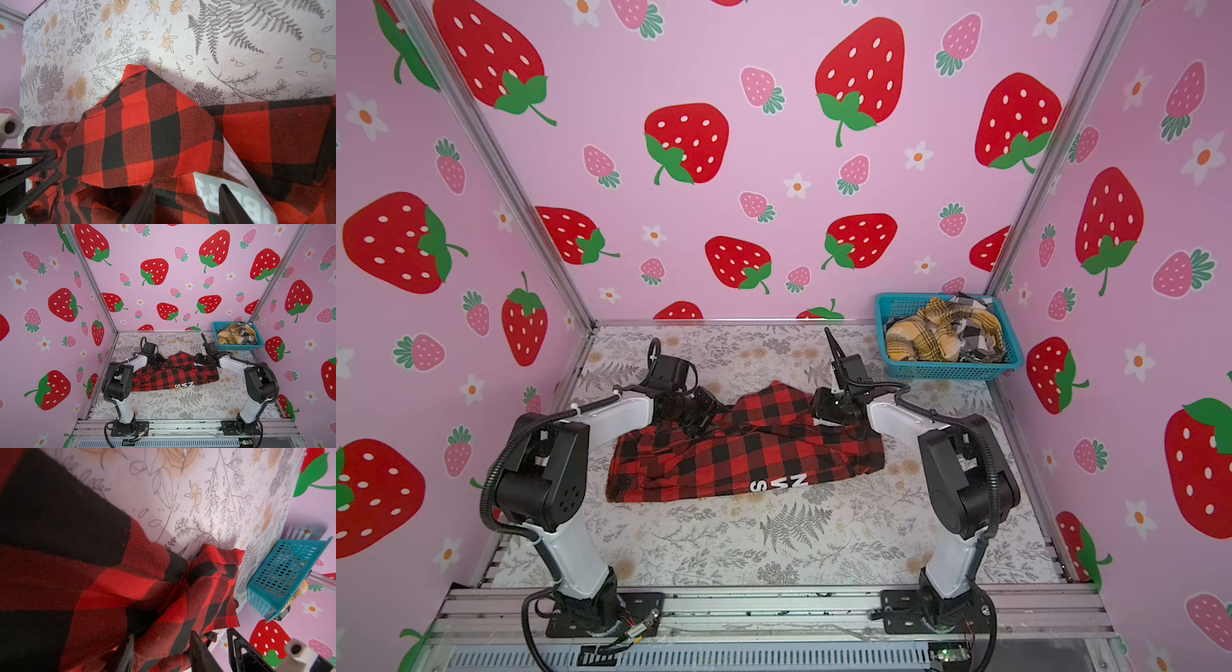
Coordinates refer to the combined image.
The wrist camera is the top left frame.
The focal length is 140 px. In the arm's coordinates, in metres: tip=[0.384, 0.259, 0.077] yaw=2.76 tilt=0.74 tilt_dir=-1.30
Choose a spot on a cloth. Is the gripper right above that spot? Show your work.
Cloth: at (152, 133)
Where the gripper would land: (203, 177)
Offset right in the picture ≈ -0.057 m
Offset up in the picture ≈ 0.037 m
Picture right, in the arm's axes = (cos(yaw), sin(yaw)) = (cos(2.76), sin(2.76)) = (-0.928, 0.372)
Picture up, in the arm's axes = (-sin(yaw), cos(yaw)) = (-0.372, -0.928)
Move = offset right · picture right + offset up · picture up = -0.057 · (-0.928, 0.372) + 0.037 · (-0.372, -0.928) = (0.039, -0.056) m
Goal = tip + move = (0.384, 0.259) + (0.039, -0.056) = (0.423, 0.203) m
Length of the move = √(0.039² + (-0.056)²) = 0.068 m
Lined up (within 0.02 m)? 0.068 ≥ 0.02, so no
